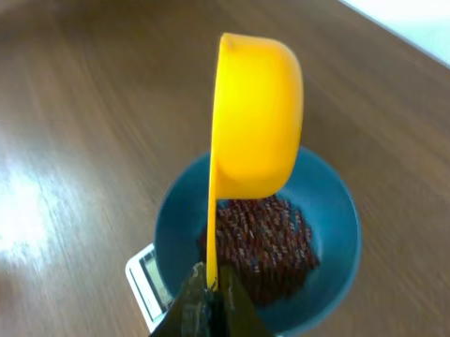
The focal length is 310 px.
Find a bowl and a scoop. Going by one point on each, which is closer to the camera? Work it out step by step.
Bowl: at (315, 190), depth: about 28.8 cm
Scoop: at (259, 88), depth: about 9.4 cm
Compare the depths: 9.4 < 28.8
Closer to the camera: scoop
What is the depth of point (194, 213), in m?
0.312
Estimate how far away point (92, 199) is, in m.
0.420
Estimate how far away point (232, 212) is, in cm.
32.3
